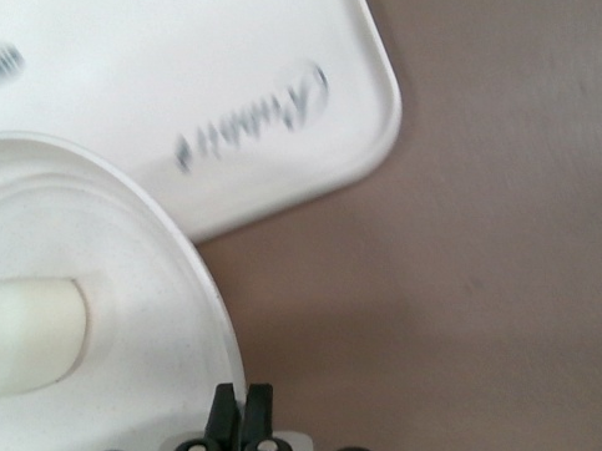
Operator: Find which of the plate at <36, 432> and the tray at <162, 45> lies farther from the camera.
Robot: The tray.
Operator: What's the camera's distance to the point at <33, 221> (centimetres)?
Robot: 17 centimetres.
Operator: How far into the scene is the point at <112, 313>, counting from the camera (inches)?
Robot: 7 inches.
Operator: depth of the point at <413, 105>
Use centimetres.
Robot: 22 centimetres.
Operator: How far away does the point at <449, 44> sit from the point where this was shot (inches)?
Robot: 9 inches.
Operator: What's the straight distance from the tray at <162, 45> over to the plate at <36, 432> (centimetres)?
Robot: 19 centimetres.
